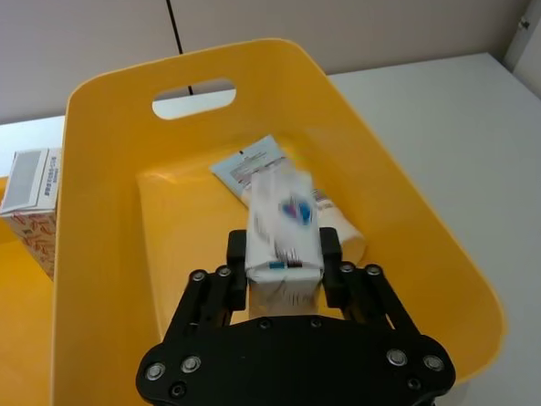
Comparing pixel (213, 0) with pixel (278, 333), the nearer to the camera is pixel (278, 333).
The estimated depth of the deep yellow bin at (102, 286) from the camera is 22.5 centimetres.
Along the optical axis, pixel (251, 23) lies beyond pixel (91, 357) by 22.5 centimetres.
Of pixel (167, 286) and pixel (362, 17), the lower depth value goes to pixel (167, 286).
The segment joining pixel (91, 357) and the deep yellow bin at (102, 286) has a length of 5.2 centimetres.
The depth of pixel (226, 219) is 34.3 centimetres.
The real-world distance between pixel (251, 23) and pixel (226, 219) is approximately 23.1 centimetres.
